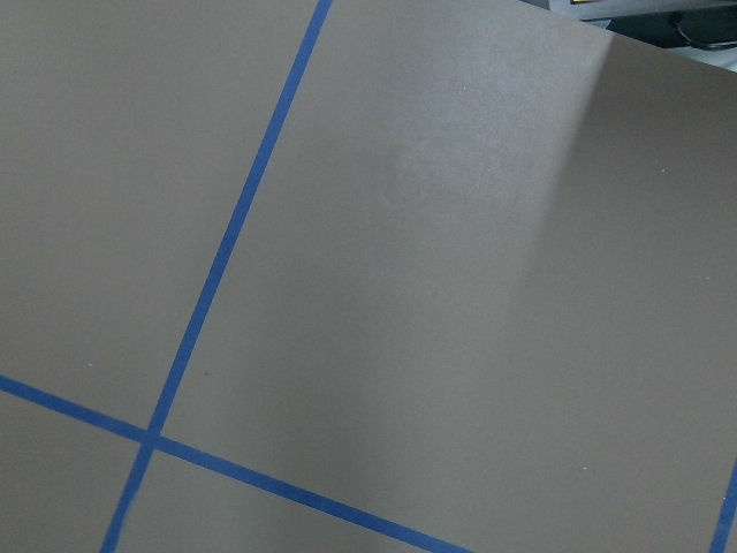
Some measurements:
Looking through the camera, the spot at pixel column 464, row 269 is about 38.9 centimetres away.
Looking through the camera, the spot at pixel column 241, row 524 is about 37.3 centimetres away.
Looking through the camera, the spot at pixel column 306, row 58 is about 40.5 centimetres away.
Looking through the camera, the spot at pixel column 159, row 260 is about 39.1 centimetres away.
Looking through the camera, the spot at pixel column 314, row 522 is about 37.3 centimetres away.
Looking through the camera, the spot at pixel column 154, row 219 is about 39.4 centimetres away.
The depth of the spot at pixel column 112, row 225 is 39.4 centimetres.
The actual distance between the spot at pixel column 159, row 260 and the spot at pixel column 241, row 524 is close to 19.8 centimetres.
